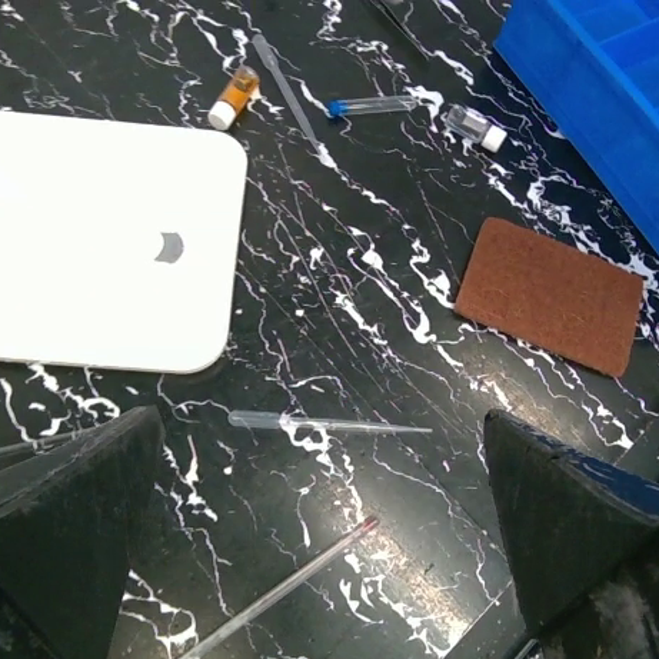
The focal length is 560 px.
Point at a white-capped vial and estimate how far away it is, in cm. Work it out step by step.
Position in the image: (462, 120)
Edge pixels: (449, 112), (503, 143)
Size in the image = √((503 − 449)² + (143 − 112)²) = 62 px
True size ≈ 5.7 cm
Depth = focal length × true size / size in the image = 560 × 5.7 / 62 = 51.5 cm
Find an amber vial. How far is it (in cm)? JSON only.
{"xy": [240, 89], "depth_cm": 51.0}
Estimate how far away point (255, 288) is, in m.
0.46
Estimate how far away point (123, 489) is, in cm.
12.3
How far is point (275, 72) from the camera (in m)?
0.53
